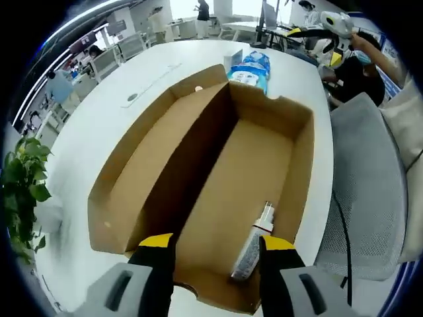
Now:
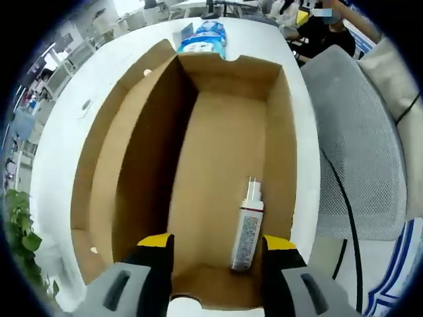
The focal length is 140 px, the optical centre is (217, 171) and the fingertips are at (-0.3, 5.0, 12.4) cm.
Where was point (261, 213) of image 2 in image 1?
[269, 233]
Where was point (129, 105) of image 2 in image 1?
[177, 113]
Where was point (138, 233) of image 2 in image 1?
[157, 227]
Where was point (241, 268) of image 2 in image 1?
[240, 277]
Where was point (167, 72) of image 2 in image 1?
[217, 96]
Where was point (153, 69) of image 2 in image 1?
[204, 88]
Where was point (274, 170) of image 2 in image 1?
[289, 199]
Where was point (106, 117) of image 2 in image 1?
[151, 116]
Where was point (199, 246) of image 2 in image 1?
[208, 254]
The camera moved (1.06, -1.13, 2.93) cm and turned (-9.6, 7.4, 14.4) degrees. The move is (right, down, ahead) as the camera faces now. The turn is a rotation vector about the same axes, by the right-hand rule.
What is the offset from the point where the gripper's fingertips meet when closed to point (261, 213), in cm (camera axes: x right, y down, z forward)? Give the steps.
Match in image 1: (269, 233)
Lens distortion: too large to triangulate
Depth by eye ≈ 15.6 cm
Right of the camera ≈ 5.2 cm
Down from the camera ≈ 5.0 cm
From the fingertips = (right, down, depth) - fingertips = (5.2, 5.0, 15.6) - (-0.3, 5.0, 12.4) = (5.5, 0.0, 3.2) cm
Between the fingers? no
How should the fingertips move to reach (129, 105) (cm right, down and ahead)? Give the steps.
Match in image 1: (177, 113)
Lens distortion: too large to triangulate
Depth by eye ≈ 16.0 cm
Right of the camera ≈ -13.2 cm
Down from the camera ≈ -9.8 cm
From the fingertips = (right, down, depth) - fingertips = (-13.2, -9.8, 16.0) - (-0.3, 5.0, 12.4) = (-12.9, -14.8, 3.6) cm
Between the fingers? no
